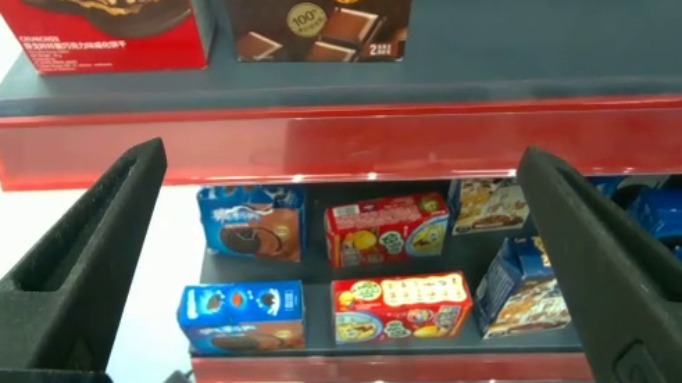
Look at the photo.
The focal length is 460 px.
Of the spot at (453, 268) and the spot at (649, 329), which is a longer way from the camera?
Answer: spot at (453, 268)
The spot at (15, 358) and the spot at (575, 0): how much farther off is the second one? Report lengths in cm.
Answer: 20.9
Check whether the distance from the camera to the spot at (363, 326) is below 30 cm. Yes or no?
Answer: no
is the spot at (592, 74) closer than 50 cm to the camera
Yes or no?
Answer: yes
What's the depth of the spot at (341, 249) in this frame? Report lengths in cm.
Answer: 57.3
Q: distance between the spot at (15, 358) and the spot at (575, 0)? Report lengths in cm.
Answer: 31.1
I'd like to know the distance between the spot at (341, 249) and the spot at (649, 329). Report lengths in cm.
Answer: 49.7
